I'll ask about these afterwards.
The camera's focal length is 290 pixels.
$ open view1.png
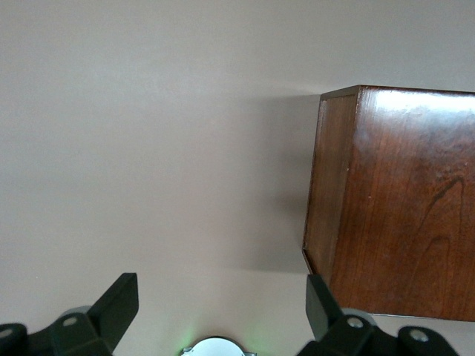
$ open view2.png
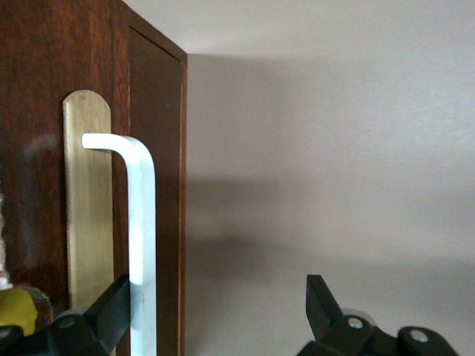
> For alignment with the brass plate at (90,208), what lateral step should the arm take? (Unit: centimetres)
Best guess: 6.8 cm to the left.
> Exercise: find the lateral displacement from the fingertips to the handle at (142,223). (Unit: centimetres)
3.5 cm to the left, more or less.
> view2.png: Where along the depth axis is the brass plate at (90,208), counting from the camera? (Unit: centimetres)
The depth is 15.0 cm.
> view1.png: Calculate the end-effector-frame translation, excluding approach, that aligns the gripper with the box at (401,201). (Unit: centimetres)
Just 24.1 cm to the right and 1.2 cm up.
